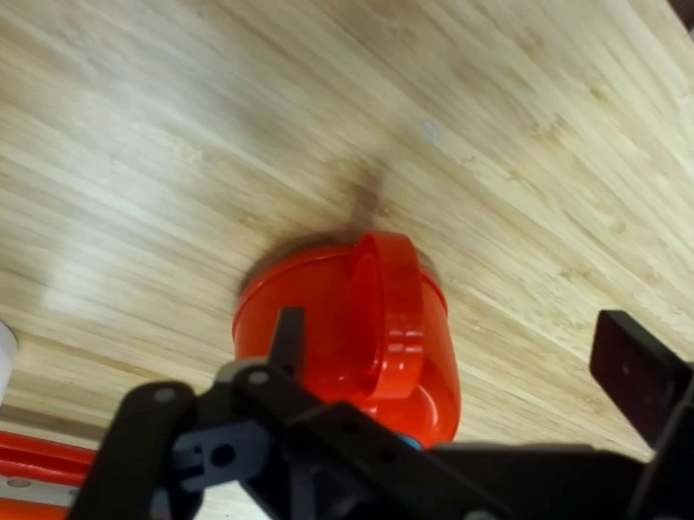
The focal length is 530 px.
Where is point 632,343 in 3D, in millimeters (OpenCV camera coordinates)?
(75, 22, 138)

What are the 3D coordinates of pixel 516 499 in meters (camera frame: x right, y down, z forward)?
(0.027, 0.038, 0.083)

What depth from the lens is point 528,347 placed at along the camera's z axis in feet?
1.084

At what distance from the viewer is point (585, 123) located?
214 millimetres

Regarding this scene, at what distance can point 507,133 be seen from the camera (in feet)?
0.702

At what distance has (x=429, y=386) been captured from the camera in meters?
0.216

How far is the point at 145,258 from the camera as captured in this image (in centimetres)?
24.4

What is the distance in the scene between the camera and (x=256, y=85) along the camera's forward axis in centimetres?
19.0

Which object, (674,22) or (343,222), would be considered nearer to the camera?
(674,22)

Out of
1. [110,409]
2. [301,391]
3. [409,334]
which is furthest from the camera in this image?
[110,409]

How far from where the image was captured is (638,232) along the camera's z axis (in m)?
0.264

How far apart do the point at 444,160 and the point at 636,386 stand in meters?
0.118

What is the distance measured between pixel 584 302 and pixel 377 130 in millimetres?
172

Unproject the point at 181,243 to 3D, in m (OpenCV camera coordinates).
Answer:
(-0.074, -0.007, 0.239)

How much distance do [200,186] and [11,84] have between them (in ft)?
0.234

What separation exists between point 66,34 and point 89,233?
0.088 meters

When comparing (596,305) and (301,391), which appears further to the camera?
(596,305)

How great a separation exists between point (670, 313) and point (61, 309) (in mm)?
339

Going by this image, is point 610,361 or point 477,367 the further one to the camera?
point 477,367

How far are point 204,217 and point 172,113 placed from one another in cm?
5.0

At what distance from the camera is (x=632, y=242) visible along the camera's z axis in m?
0.268

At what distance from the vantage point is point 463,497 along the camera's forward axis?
73 mm

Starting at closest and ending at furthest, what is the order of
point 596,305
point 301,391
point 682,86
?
1. point 301,391
2. point 682,86
3. point 596,305
